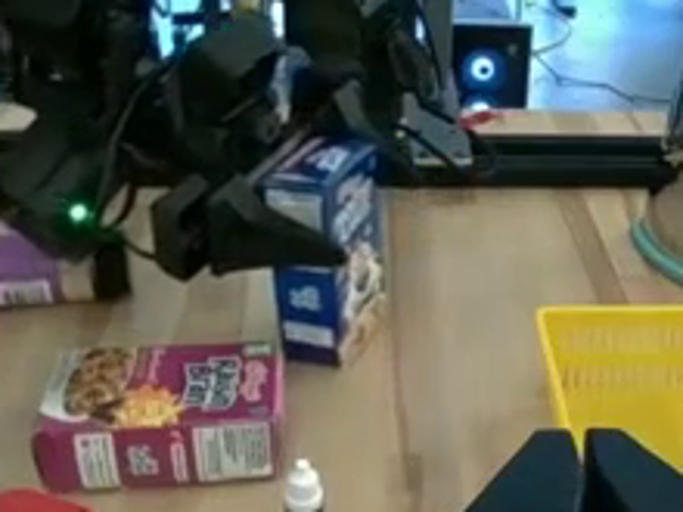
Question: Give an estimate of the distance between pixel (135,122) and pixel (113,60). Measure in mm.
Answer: 42

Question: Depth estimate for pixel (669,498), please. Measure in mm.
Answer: 81

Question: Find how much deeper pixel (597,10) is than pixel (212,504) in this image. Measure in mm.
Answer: 3153

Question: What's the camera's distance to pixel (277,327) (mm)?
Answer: 673

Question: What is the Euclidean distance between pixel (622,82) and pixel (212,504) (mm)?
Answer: 2783

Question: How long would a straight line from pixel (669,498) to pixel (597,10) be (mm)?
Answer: 3831

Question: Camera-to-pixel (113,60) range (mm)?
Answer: 590

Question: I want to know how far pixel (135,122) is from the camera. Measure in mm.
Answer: 618

